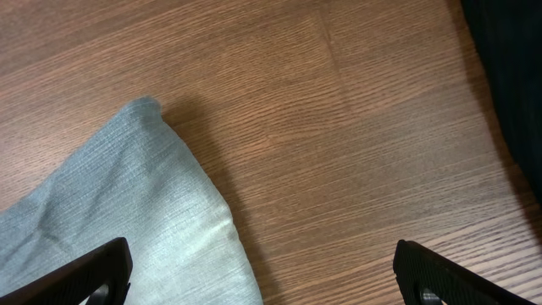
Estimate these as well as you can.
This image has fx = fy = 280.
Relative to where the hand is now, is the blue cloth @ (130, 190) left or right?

Left, no doubt.

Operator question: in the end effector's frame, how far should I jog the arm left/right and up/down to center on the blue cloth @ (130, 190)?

You'd move 3.9 in to the left and 1.4 in down.

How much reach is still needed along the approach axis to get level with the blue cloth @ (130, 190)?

The blue cloth @ (130, 190): 3.8 in.

